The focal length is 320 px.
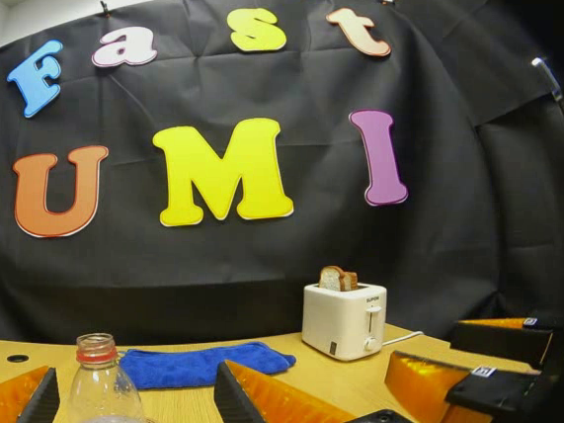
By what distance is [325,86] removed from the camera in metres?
0.90

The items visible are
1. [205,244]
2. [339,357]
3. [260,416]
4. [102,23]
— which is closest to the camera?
[260,416]

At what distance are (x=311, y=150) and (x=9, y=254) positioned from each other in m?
0.88

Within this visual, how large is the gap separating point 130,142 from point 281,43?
24.50 inches

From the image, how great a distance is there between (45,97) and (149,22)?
0.50 meters

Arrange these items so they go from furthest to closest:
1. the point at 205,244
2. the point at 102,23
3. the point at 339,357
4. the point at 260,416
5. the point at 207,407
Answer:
1. the point at 102,23
2. the point at 205,244
3. the point at 339,357
4. the point at 207,407
5. the point at 260,416

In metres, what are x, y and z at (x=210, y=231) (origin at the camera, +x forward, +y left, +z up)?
(0.730, 0.167, -0.054)

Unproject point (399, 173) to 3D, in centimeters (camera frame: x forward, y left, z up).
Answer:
(87.8, -35.5, 12.5)

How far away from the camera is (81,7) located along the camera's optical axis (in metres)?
0.96

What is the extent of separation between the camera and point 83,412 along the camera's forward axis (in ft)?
0.43

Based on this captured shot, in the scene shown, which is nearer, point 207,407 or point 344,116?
point 207,407

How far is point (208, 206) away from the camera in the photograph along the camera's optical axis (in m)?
0.74

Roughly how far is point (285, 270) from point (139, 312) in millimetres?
370

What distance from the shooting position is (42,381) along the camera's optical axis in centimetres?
8.6

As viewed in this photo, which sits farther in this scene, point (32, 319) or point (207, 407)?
point (32, 319)

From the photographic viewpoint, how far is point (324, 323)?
0.61 meters

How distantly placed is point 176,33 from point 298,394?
1.15 meters

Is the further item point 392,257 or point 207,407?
point 392,257

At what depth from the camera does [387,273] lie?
0.84 m

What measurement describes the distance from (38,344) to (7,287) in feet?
0.68

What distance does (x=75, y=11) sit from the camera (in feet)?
3.13

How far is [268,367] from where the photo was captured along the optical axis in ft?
1.67

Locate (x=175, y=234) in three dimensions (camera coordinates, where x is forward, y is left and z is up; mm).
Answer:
(711, 250, -62)
